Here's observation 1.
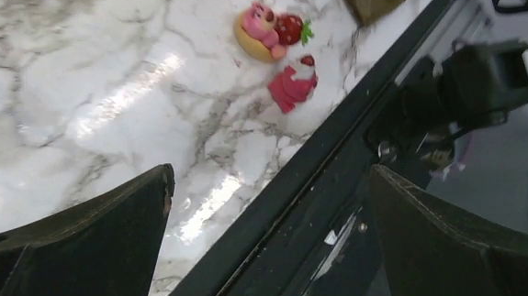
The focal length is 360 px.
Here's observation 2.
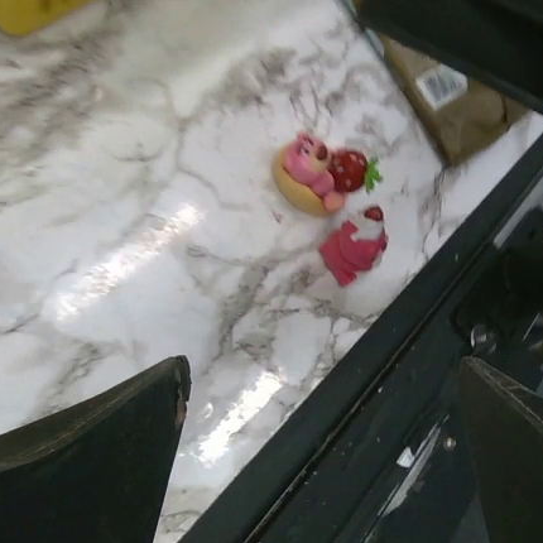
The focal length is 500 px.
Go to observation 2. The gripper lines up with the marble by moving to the left.
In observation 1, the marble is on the left.
